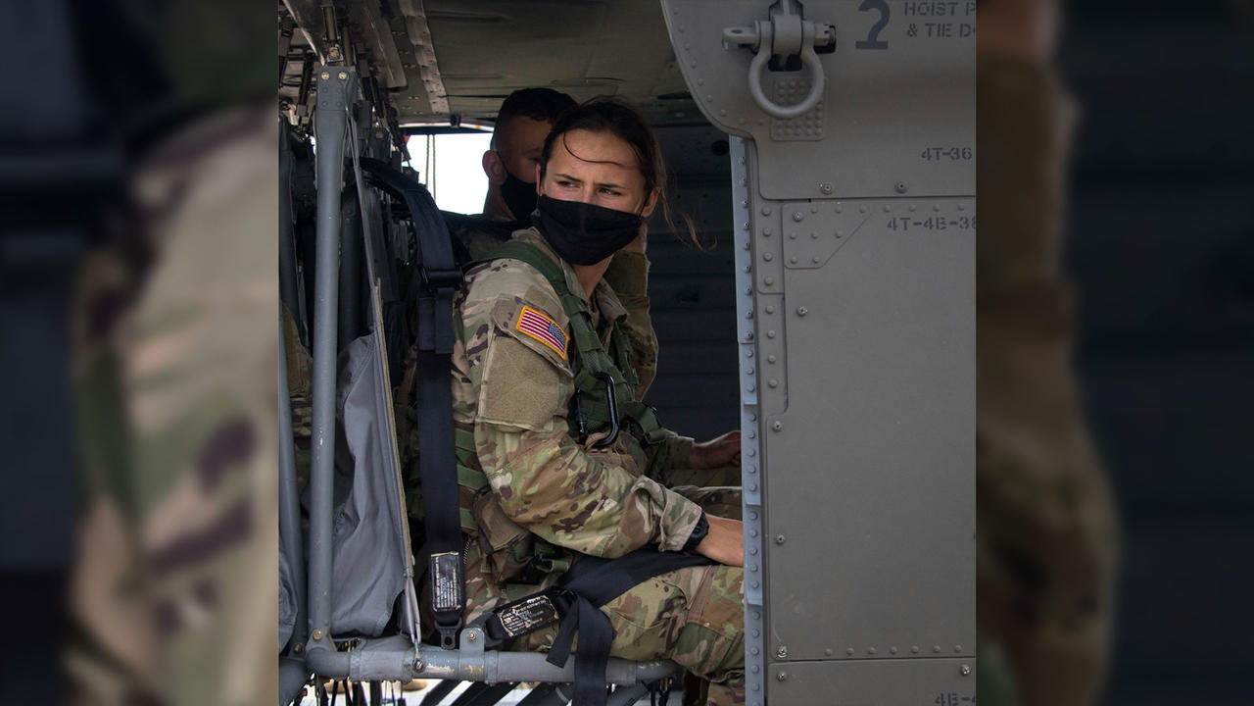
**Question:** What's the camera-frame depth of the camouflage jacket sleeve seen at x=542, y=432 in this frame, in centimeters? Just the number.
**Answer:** 182.5

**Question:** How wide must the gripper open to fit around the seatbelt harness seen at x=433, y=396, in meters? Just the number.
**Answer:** 0.048

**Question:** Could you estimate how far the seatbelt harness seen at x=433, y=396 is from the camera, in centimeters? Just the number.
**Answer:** 185.1

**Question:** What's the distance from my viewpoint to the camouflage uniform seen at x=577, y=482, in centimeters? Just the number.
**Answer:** 183.0

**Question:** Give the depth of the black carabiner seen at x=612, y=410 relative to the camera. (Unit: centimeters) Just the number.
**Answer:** 200.1

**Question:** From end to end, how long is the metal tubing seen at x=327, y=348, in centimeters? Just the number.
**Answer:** 82.3

